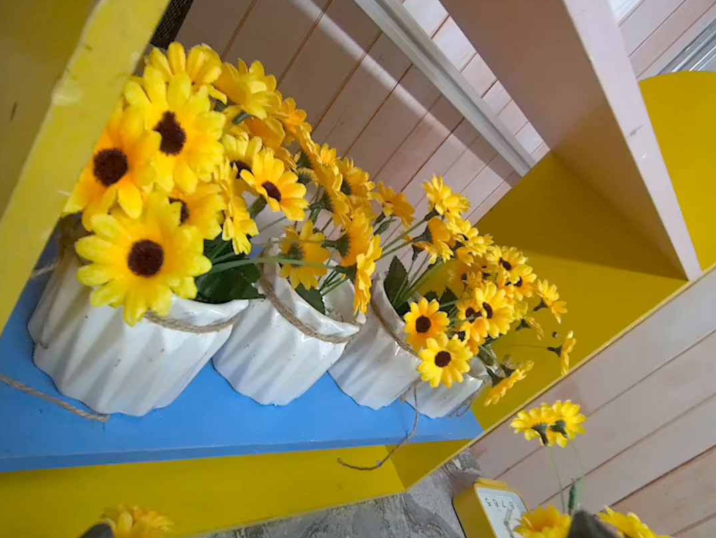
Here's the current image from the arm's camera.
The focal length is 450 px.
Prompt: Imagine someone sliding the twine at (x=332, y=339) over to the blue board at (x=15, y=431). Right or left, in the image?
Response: left

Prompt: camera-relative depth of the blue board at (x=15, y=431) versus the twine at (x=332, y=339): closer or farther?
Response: closer

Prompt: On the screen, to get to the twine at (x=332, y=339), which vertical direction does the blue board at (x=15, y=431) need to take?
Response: up

